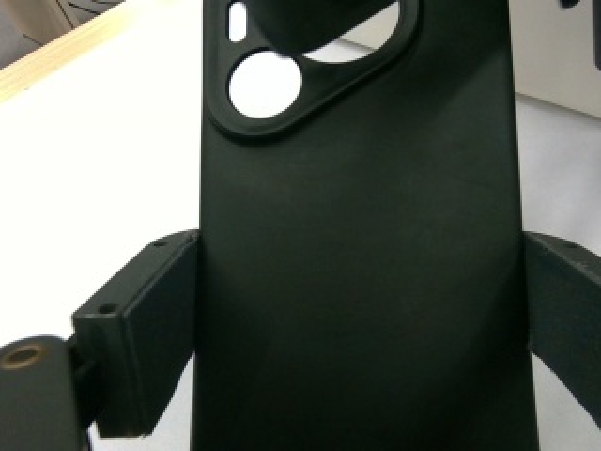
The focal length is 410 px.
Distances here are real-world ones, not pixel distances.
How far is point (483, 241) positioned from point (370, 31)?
25.4cm

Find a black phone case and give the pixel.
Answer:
[359,282]

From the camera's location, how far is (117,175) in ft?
0.856

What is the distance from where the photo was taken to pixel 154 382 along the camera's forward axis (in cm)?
7.3

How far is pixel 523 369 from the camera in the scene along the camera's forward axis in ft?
0.270

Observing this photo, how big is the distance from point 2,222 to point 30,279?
0.052 metres

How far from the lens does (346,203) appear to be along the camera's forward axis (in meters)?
0.086

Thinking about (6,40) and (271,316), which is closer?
(271,316)

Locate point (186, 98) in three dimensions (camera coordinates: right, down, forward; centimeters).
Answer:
(-8.3, -9.3, 30.3)

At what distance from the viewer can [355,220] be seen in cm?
8.6

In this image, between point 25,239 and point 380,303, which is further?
point 25,239

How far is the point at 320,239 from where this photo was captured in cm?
8.7

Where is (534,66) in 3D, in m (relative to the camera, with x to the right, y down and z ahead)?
(0.142, -0.097, 0.238)

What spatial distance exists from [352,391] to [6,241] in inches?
9.21

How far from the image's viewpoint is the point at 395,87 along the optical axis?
3.44 inches

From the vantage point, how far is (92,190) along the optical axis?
10.03 inches

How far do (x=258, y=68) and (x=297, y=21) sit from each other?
0.255m

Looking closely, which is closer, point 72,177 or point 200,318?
point 200,318
